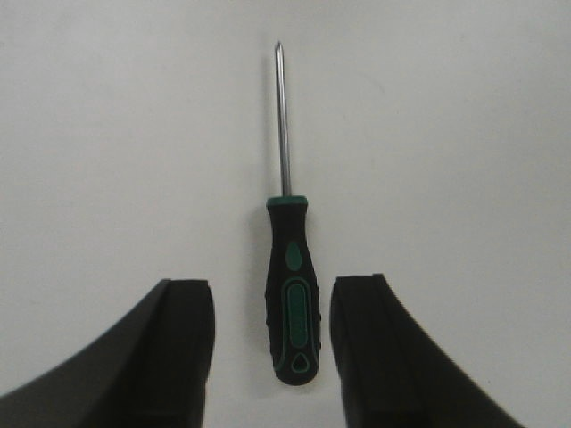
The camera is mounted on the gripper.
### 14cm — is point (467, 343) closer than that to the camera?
No

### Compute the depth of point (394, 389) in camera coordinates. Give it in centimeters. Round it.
Roughly 7cm.

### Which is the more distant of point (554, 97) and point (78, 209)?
The more distant is point (554, 97).

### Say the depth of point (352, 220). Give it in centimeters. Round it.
29cm.

